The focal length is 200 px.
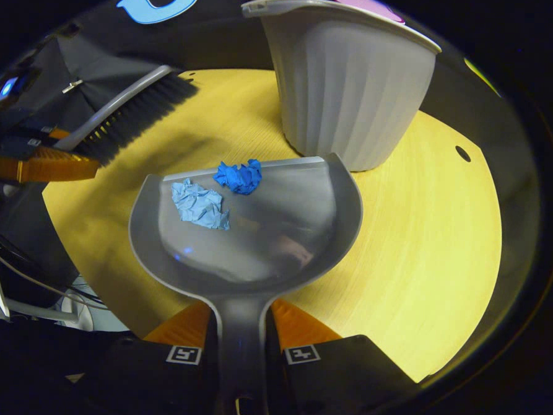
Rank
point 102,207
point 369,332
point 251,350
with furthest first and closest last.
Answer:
point 102,207 → point 369,332 → point 251,350

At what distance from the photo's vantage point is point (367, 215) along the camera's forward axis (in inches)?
7.86

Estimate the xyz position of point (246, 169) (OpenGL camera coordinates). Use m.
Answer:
(-0.029, 0.043, -0.193)

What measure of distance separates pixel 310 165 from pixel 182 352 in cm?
20.1

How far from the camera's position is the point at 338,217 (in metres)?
0.17

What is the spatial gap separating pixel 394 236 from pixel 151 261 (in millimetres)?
233

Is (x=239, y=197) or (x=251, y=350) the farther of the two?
(x=239, y=197)

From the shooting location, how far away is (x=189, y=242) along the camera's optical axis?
0.17m

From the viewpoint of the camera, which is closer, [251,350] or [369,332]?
[251,350]

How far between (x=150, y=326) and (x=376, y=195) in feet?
0.99

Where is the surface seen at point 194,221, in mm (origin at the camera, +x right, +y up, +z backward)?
(-78, -15, -178)

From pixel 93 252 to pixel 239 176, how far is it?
24.3 cm

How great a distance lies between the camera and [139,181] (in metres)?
0.24

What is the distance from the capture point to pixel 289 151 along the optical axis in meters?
0.25

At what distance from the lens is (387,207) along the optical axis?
0.661 ft

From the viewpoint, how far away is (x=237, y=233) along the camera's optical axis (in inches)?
6.88

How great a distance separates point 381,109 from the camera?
13.3cm

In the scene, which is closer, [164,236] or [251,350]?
[251,350]

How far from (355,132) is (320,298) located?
17.7 cm

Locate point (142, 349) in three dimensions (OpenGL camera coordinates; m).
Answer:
(-0.053, -0.070, -0.049)

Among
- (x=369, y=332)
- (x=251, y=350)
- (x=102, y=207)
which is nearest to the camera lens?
(x=251, y=350)

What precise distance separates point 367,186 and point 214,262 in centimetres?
19.0

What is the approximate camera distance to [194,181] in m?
0.20
